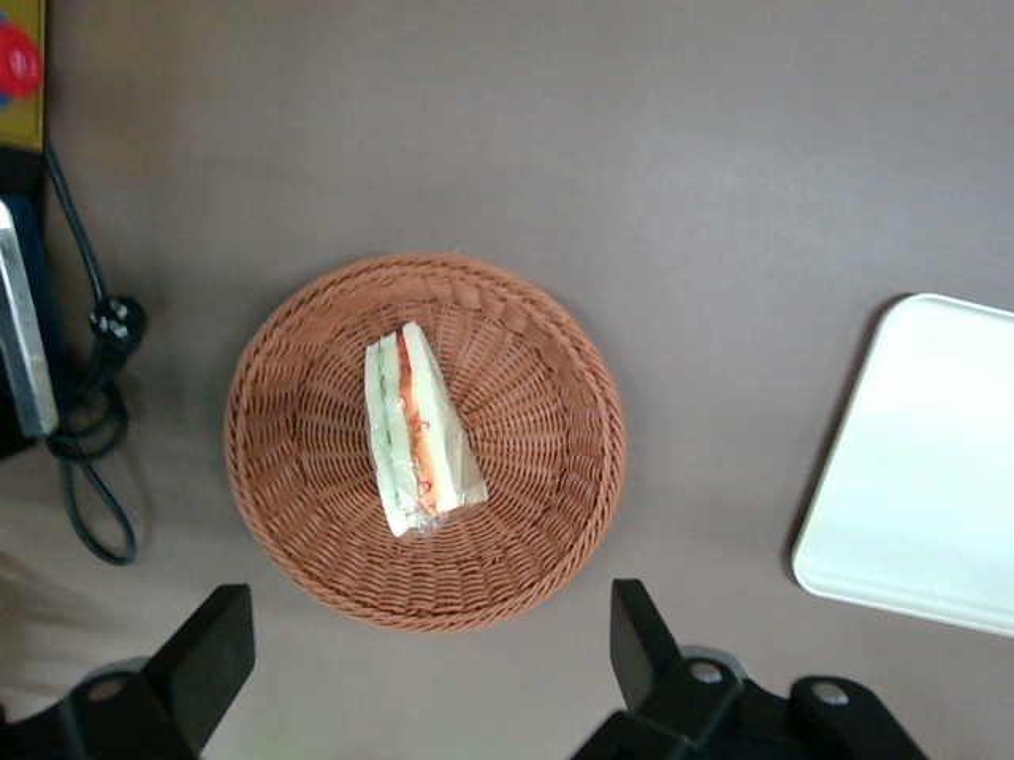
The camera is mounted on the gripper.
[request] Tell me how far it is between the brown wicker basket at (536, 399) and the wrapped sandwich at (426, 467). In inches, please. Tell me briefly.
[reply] Just about 4.8 inches.
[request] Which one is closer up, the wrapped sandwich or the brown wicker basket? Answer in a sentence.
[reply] The wrapped sandwich is closest.
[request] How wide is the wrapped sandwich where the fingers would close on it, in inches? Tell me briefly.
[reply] 2.5 inches, roughly.
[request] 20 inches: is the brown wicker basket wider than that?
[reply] No.
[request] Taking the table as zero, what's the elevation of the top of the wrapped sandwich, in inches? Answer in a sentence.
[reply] Its top is 5.0 inches up.
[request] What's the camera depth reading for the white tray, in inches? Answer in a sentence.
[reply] It's 20.3 inches away.
